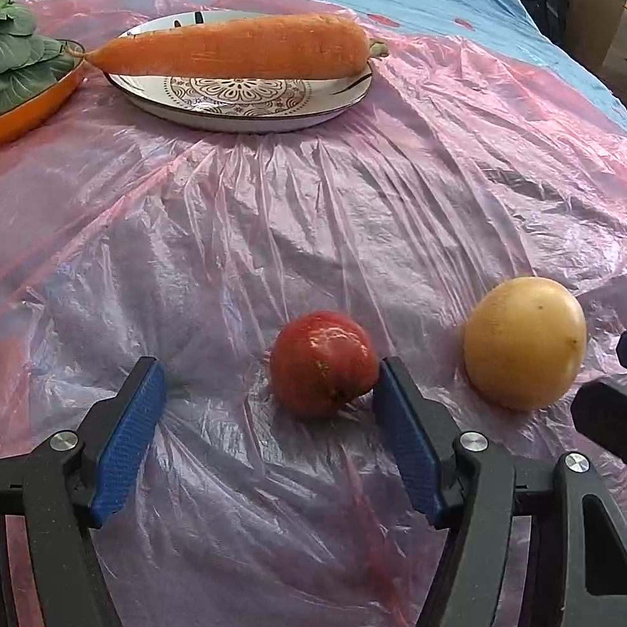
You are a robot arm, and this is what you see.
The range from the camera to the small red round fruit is 10.3 centimetres.
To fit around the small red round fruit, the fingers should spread 3.2 centimetres.
